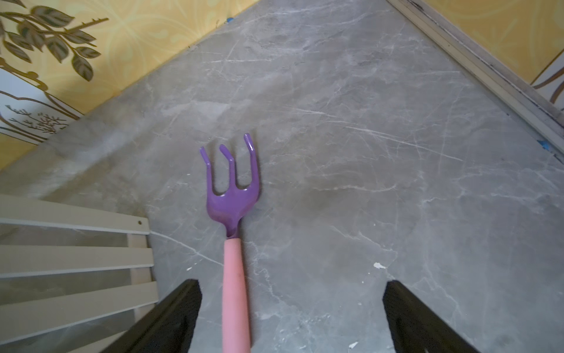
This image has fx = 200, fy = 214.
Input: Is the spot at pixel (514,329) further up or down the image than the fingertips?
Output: Down
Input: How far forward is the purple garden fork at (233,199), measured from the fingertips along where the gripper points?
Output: Around 0.139 metres
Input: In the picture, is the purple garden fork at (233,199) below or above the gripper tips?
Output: Above
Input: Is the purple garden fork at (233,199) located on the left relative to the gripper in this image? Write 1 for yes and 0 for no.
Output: 1
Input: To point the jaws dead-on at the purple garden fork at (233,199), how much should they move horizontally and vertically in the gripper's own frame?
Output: 0.066 metres to the left and 0.040 metres down
